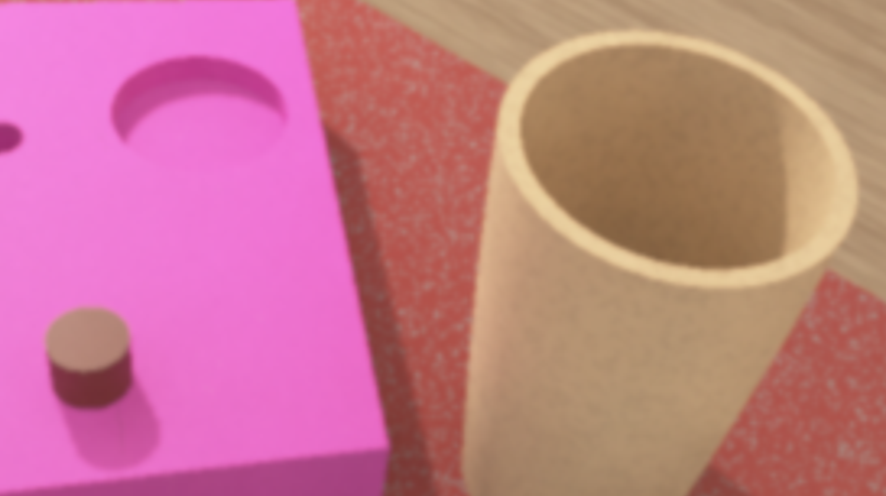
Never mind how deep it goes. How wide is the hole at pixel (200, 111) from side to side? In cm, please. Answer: About 5.2 cm
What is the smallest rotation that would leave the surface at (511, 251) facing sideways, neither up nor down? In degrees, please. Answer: About 3 deg
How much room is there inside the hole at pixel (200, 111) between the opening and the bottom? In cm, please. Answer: About 1.0 cm
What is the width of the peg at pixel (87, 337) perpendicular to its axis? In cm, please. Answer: About 2.0 cm
